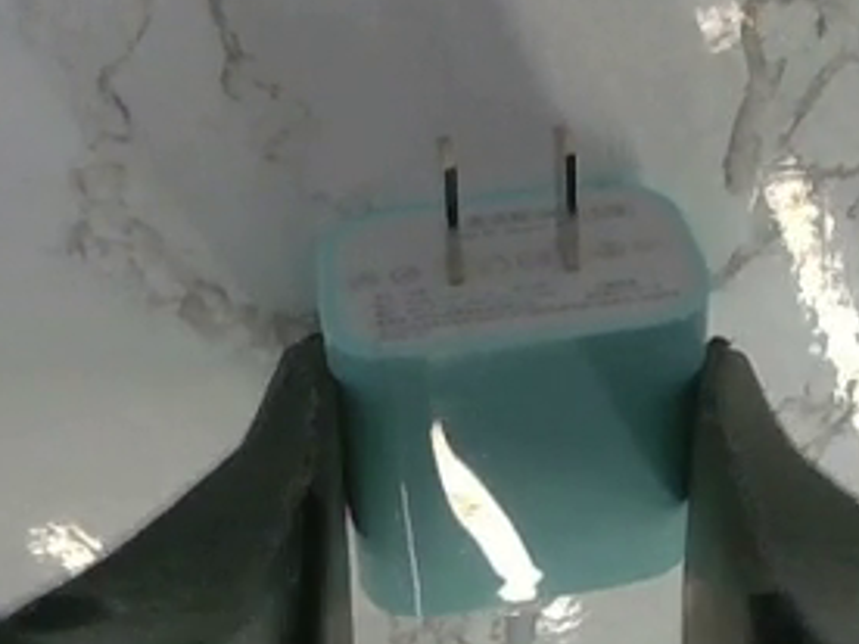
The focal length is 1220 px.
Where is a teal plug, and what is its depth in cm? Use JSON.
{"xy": [515, 334], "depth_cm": 12.7}
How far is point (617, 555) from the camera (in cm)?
14.3
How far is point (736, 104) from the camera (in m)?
0.145
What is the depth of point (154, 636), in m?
0.068
